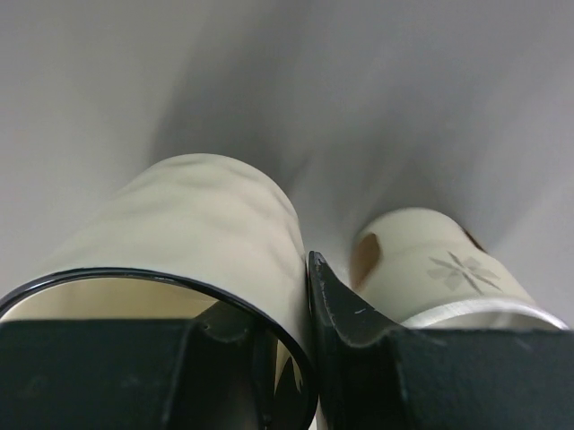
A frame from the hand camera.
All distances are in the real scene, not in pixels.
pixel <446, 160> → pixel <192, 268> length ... 13.7 centimeters.
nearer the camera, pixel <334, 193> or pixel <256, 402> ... Pixel <256, 402>.
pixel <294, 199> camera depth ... 18.2 centimeters.
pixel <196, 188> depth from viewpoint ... 11.4 centimeters.
